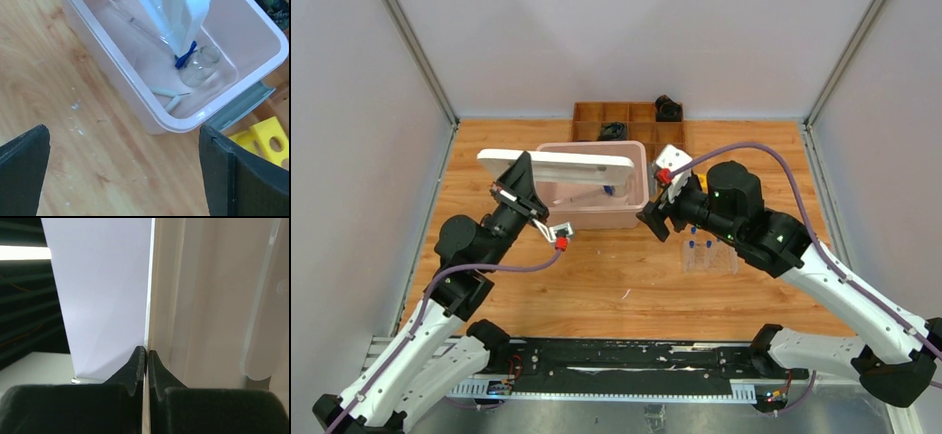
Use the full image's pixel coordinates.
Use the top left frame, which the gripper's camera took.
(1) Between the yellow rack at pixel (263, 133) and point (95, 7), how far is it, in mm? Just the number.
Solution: 334
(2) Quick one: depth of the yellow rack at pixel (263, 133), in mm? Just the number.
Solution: 419
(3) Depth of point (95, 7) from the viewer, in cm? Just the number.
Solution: 52.3
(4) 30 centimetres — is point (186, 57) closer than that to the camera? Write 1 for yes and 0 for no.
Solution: 0
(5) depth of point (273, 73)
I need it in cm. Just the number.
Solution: 55.5
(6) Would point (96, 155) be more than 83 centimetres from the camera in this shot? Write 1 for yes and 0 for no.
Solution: 0
